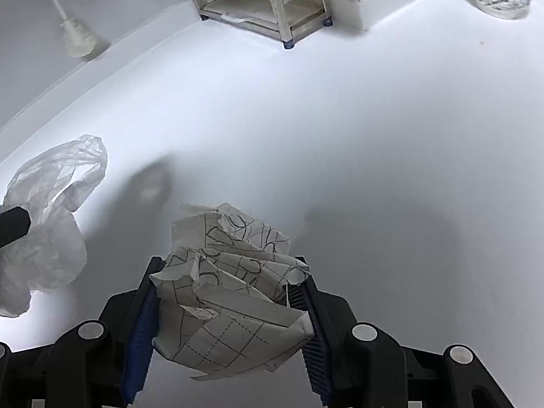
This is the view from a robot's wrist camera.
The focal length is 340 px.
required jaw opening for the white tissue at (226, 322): 41 millimeters
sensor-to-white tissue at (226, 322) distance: 88 millimeters
